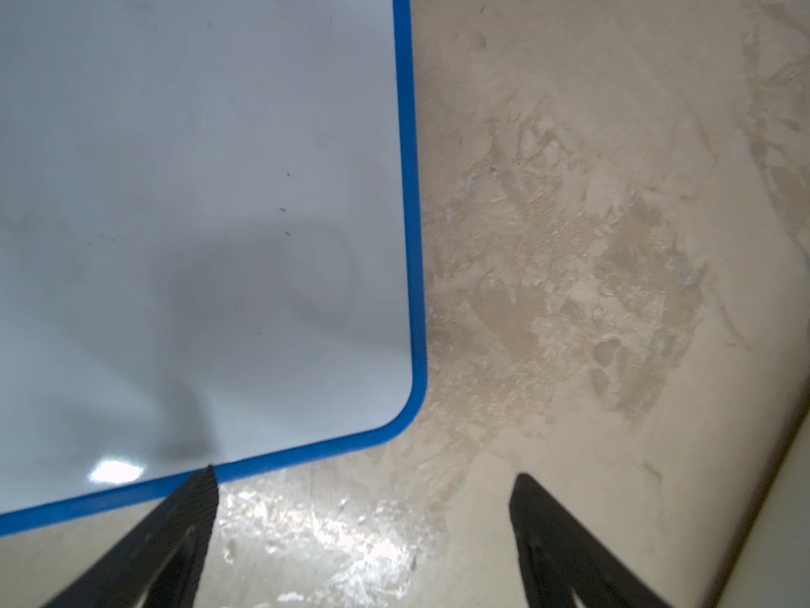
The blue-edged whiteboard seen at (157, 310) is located 3.0 inches from the end effector's fingertips.
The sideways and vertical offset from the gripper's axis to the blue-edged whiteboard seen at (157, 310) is 2.3 inches to the left and 1.6 inches up.
